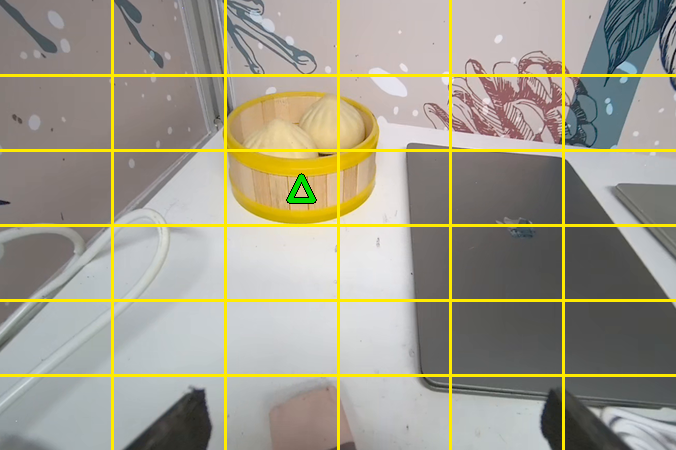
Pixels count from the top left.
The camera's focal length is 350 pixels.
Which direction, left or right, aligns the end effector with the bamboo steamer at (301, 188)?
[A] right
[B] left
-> B
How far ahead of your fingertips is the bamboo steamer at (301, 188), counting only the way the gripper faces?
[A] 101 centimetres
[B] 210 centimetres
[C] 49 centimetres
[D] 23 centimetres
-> D
